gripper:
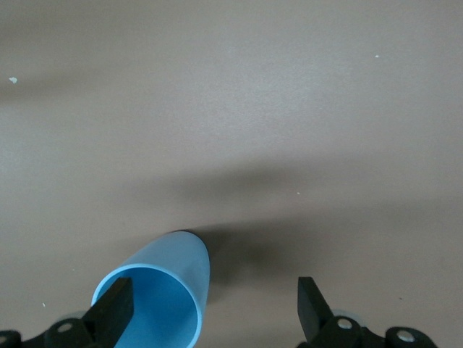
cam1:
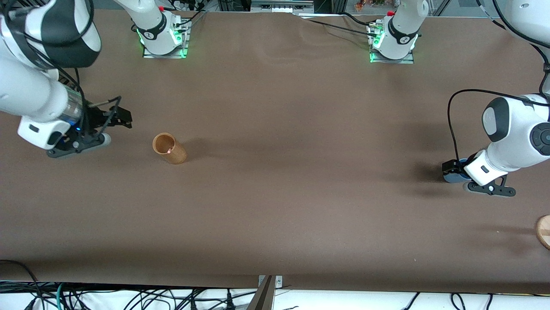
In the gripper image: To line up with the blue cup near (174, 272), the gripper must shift left.
